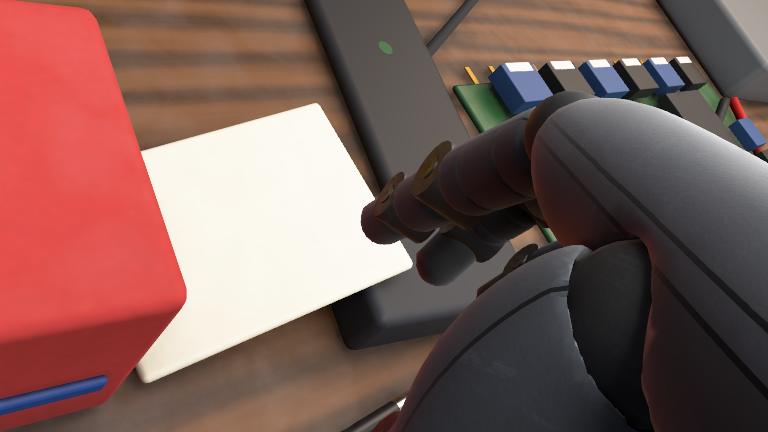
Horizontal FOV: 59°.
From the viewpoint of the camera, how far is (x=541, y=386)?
0.277 ft

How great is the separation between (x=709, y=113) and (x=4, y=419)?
99.3 centimetres

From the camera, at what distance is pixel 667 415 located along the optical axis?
7.1 centimetres

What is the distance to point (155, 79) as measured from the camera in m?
0.495

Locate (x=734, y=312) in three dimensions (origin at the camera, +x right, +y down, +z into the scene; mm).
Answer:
(35, 9, 67)

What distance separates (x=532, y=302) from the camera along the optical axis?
3.46 inches

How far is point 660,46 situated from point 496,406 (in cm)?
117.8

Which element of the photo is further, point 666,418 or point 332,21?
point 332,21

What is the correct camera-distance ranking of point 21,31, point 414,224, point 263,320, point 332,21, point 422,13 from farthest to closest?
point 422,13 → point 332,21 → point 263,320 → point 21,31 → point 414,224

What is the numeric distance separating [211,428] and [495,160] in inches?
11.64

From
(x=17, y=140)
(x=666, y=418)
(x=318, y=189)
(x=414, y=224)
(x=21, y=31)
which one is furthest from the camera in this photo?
(x=318, y=189)

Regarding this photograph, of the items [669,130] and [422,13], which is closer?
[669,130]

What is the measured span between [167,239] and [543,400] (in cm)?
22.6

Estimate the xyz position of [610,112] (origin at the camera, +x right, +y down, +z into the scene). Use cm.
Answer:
(3.8, -1.7, 11.4)

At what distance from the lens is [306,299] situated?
41.0 cm

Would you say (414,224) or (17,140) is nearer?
(414,224)

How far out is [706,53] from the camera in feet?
3.861

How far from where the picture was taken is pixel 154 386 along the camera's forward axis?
0.378m

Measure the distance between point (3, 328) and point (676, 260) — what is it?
0.736ft

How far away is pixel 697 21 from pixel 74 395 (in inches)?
46.97

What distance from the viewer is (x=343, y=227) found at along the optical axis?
0.441m

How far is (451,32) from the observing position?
0.752 metres

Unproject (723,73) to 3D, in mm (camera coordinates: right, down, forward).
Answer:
(578, -242, 1157)
